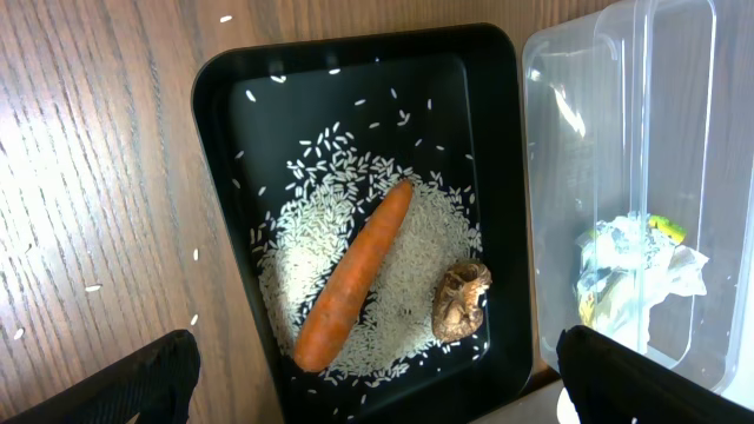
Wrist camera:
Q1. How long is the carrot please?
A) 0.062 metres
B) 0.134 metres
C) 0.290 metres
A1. B

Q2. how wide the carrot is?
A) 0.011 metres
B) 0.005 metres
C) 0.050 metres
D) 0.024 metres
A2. D

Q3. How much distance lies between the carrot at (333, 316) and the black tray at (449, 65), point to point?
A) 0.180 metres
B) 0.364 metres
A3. A

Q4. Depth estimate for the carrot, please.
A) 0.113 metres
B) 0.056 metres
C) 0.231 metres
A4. C

